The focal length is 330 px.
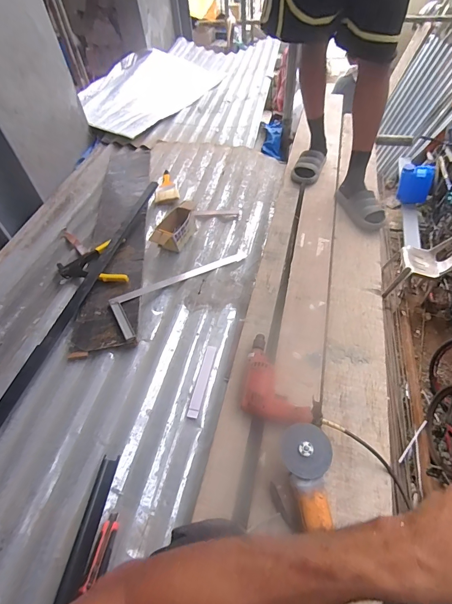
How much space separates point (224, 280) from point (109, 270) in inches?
16.11

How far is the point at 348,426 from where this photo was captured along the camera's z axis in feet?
2.566

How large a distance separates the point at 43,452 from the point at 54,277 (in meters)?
0.663

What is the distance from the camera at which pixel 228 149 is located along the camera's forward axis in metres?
1.733

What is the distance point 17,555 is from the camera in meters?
0.685

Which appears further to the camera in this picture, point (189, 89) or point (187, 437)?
point (189, 89)

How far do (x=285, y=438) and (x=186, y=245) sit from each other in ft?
2.705

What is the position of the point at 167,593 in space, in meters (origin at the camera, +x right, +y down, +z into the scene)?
(-0.043, 0.214, 0.239)

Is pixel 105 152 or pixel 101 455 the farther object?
pixel 105 152

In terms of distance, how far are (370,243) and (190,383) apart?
2.587ft

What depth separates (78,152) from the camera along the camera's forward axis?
5.961 ft

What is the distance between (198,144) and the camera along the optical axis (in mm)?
1791

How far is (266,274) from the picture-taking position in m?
1.129

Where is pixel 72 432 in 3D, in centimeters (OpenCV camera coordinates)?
(-38.1, 32.6, 82.6)

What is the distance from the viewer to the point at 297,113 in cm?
177.6

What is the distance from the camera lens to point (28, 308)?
116.9 cm

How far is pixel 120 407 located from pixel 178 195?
964 mm

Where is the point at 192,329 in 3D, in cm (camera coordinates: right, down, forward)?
(-10.4, 8.4, 102.8)

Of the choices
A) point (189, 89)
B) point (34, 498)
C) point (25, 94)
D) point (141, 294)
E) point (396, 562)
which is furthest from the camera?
point (189, 89)

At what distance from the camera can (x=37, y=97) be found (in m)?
1.569

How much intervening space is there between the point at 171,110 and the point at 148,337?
5.468 ft

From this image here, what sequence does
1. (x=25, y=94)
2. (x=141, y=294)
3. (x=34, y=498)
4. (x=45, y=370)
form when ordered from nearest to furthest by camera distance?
(x=34, y=498), (x=45, y=370), (x=141, y=294), (x=25, y=94)

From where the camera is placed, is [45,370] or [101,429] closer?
[101,429]
